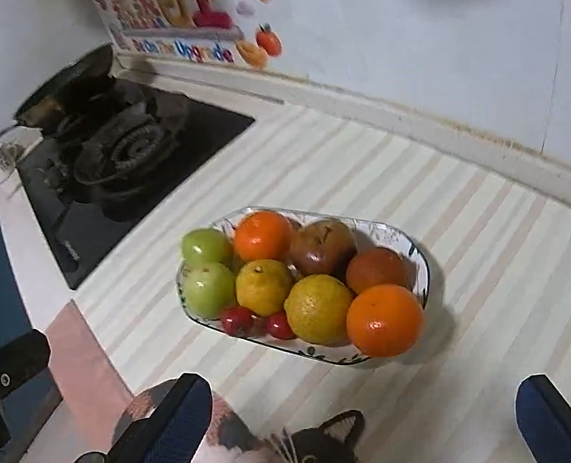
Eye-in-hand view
- Quick sanity check: the kitchen counter at [496, 281] more than 80 centimetres out from the camera? True or false?
- false
- Are the camera and the point at [282, 96] separated by more than 50 centimetres? True or false?
- true
- Depth estimate for the point at [159, 183], please. Report lengths in centimeters.
- 63.5 centimetres, roughly.
- Camera-to-point at [413, 79] range, in centimeters?
- 46.2 centimetres, roughly.
